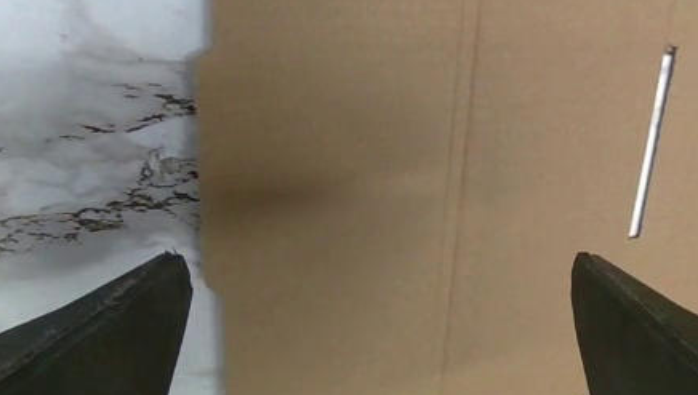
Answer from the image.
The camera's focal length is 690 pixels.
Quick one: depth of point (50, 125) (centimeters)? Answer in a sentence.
Point (50, 125) has a depth from the camera of 15.0 centimeters.
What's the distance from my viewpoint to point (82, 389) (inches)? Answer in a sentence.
From the viewpoint of this photo, point (82, 389) is 4.1 inches away.
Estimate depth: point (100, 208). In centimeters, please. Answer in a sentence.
Relative to the camera, point (100, 208) sits at a depth of 15.9 centimeters.
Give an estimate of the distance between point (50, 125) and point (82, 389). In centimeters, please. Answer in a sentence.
Between point (50, 125) and point (82, 389), the distance is 6.6 centimeters.
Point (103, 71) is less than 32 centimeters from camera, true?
Yep
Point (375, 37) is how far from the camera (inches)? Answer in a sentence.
Point (375, 37) appears at a camera distance of 6.4 inches.
